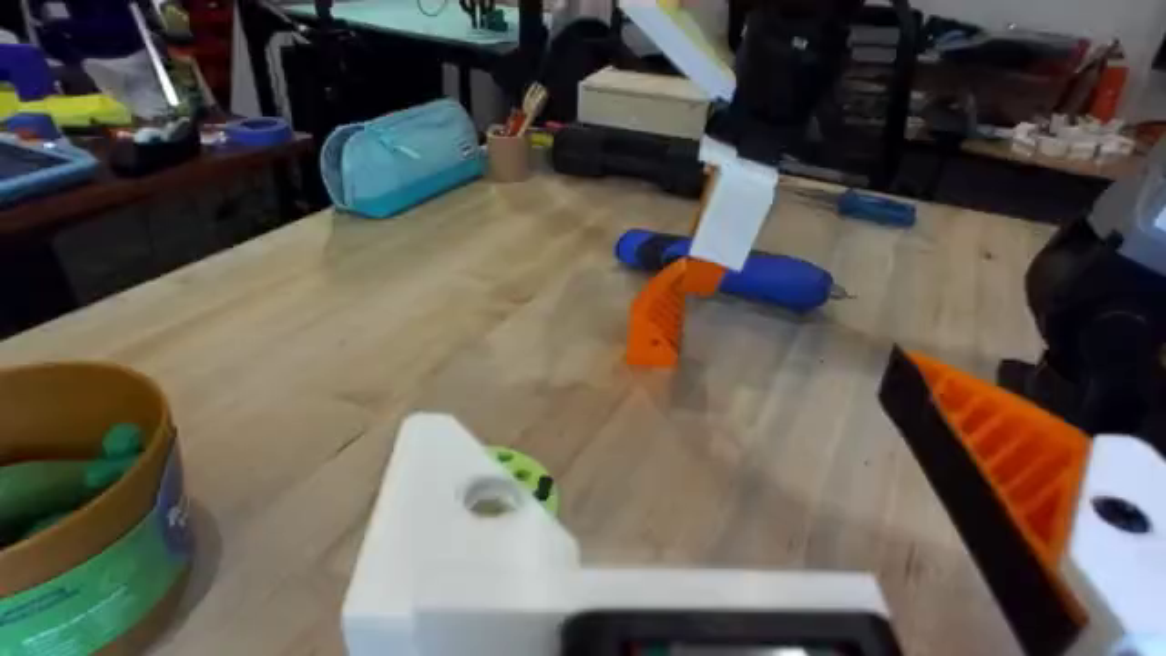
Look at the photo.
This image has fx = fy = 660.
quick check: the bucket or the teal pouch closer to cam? The bucket.
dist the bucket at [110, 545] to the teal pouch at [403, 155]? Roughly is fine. About 57 centimeters.
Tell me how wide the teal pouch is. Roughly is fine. About 10 centimeters.
